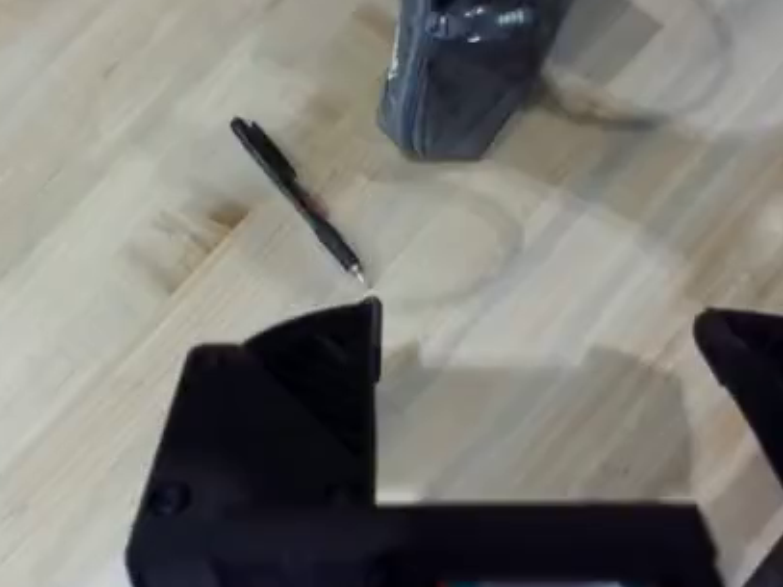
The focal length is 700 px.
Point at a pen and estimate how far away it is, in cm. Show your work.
Position in the image: (295, 195)
Opposite edges: (237, 117), (365, 276)
Apparent size = sqrt((365 - 237)**2 + (276 - 117)**2) = 204 px
Actual size ~ 13.5 cm
Distance = focal length * actual size / apparent size = 700 * 13.5 / 204 = 46.3 cm
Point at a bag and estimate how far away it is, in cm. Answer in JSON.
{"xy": [474, 47], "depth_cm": 38.2}
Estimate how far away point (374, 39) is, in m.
0.465
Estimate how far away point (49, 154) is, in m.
0.466
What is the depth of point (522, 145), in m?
0.445
